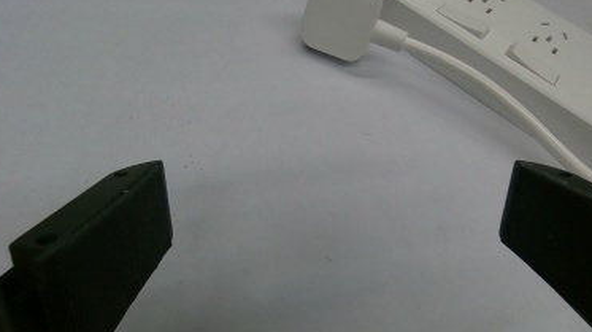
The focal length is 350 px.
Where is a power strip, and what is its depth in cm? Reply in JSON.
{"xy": [570, 78], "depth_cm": 18.6}
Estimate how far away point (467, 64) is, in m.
0.19
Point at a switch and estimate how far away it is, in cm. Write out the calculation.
Location: (521, 54)
Edges: (512, 47), (558, 78)
Apparent size = √((558 - 512)² + (78 - 47)²) = 55 px
True size ≈ 3.0 cm
Distance = focal length · true size / apparent size = 350 · 3.0 / 55 = 19.1 cm
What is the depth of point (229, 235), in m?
0.13
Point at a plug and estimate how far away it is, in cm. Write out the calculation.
Location: (342, 27)
Edges: (307, 7), (405, 40)
Apparent size = √((405 - 307)² + (40 - 7)²) = 103 px
True size ≈ 5.3 cm
Distance = focal length · true size / apparent size = 350 · 5.3 / 103 = 18.0 cm
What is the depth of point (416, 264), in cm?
13.6
